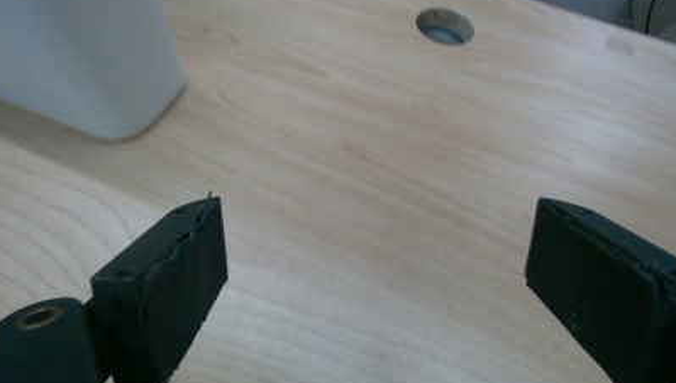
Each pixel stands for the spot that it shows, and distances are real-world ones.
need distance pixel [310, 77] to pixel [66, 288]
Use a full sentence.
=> The distance of pixel [310, 77] from pixel [66, 288] is about 0.188 meters.
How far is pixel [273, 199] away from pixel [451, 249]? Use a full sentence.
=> The segment joining pixel [273, 199] and pixel [451, 249] has a length of 0.103 meters.
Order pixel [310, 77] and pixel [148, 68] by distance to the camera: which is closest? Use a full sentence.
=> Of pixel [310, 77] and pixel [148, 68], nearest the camera position is pixel [148, 68].
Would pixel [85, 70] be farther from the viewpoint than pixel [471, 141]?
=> no
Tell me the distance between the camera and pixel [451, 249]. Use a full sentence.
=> The distance between the lens and pixel [451, 249] is 0.201 meters.
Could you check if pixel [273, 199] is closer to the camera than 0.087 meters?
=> no
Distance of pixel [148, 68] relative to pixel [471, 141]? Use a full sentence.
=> The actual distance between pixel [471, 141] and pixel [148, 68] is close to 0.200 meters.
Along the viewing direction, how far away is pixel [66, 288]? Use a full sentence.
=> Seen from the camera, pixel [66, 288] lies at a depth of 0.174 meters.
